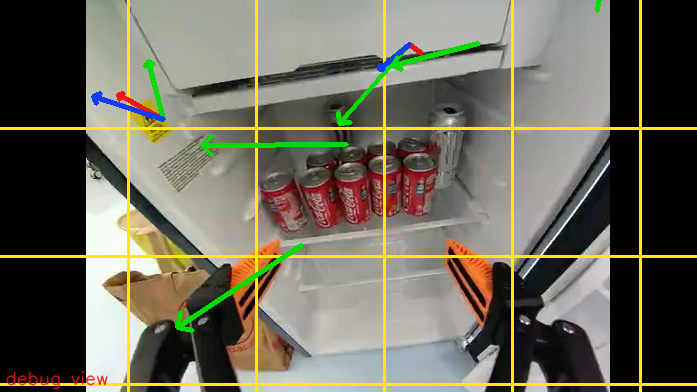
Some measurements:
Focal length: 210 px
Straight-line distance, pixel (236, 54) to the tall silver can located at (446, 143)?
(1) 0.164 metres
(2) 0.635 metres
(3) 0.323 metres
(3)
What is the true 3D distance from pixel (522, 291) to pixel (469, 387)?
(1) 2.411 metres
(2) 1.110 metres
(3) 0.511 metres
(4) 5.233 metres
(3)
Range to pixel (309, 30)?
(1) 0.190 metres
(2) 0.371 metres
(1)
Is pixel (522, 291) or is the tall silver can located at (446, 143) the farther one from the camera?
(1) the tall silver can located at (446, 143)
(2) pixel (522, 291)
(1)
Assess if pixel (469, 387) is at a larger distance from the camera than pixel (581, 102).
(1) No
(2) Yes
(2)
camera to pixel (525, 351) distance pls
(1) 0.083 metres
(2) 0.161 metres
(1)
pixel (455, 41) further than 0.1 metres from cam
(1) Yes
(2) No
(1)
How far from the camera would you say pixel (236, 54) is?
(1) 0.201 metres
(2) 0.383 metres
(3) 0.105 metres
(1)
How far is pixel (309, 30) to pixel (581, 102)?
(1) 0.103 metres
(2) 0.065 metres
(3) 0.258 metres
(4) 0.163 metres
(3)
